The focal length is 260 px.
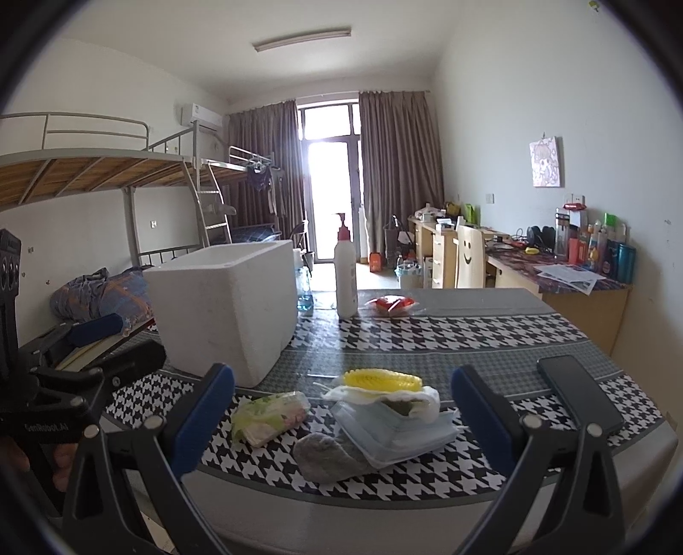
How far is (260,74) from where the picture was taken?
268.1 cm

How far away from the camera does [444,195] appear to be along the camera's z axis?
3.434 meters

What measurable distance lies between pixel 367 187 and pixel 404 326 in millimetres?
3549

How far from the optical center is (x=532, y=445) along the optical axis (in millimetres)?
49

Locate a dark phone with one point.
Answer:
(579, 393)

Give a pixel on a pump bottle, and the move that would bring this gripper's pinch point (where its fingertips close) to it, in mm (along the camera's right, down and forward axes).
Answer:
(346, 273), offset (7, -67, 345)

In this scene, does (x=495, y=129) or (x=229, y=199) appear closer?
(x=495, y=129)

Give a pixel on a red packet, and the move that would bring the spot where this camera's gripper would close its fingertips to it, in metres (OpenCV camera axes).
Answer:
(391,304), offset (0.093, -0.010, 0.367)

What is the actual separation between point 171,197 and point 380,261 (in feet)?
9.642

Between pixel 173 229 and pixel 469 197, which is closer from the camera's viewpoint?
pixel 469 197

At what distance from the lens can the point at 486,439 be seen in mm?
68

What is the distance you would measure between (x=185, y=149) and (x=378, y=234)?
10.006ft

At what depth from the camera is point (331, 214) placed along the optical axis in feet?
12.977

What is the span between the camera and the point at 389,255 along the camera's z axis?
3457mm

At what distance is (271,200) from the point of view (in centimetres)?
341.8

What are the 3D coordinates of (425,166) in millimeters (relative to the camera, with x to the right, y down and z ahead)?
(1223, -1829, 3405)

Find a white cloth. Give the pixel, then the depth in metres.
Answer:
(384, 395), 0.177 metres

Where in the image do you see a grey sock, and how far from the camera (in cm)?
(329, 457), 17.7 cm

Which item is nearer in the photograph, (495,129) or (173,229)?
(495,129)

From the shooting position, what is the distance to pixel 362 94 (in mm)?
3145

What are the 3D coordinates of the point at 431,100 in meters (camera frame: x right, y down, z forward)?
(1.366, -2.922, 3.054)

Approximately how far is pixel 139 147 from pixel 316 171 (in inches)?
103.36

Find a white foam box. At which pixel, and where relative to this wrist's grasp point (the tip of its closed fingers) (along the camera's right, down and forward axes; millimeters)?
(226, 308), offset (-127, -18, 138)
